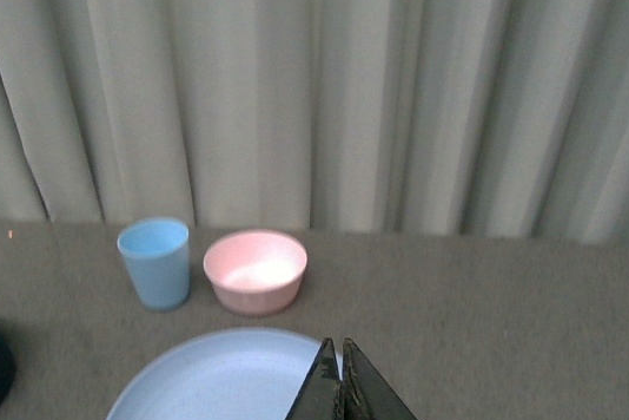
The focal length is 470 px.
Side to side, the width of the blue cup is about 0.068 meters.
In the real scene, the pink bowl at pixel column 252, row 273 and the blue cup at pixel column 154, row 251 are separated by 0.122 meters, point to point.
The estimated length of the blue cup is 0.106 meters.
